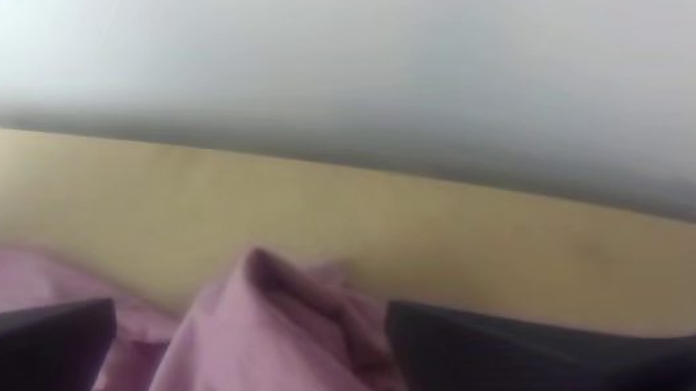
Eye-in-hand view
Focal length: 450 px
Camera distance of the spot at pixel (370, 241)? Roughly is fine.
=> The spot at pixel (370, 241) sits about 27 cm away.
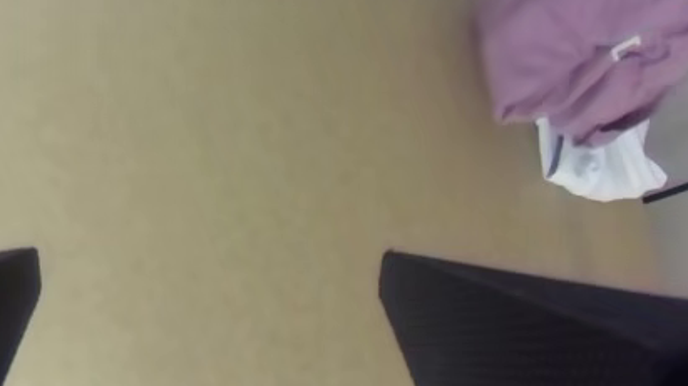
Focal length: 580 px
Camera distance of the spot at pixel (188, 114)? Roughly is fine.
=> The spot at pixel (188, 114) sits about 34 cm away.
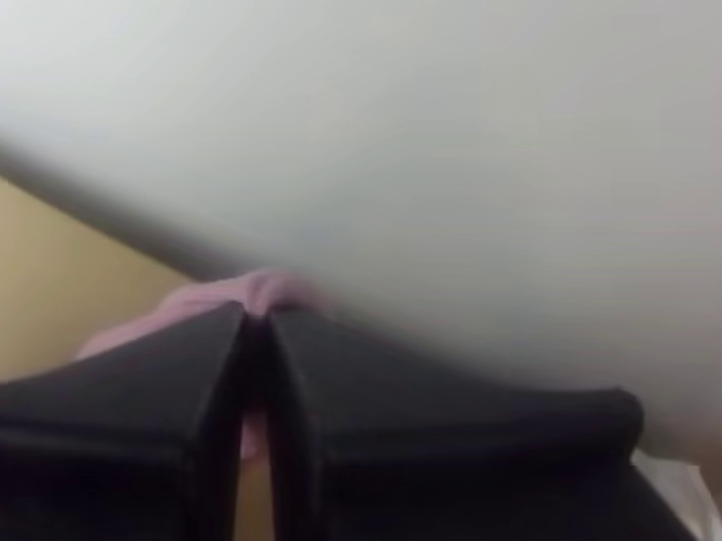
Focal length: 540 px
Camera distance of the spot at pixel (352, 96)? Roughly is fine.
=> The spot at pixel (352, 96) sits about 49 cm away.
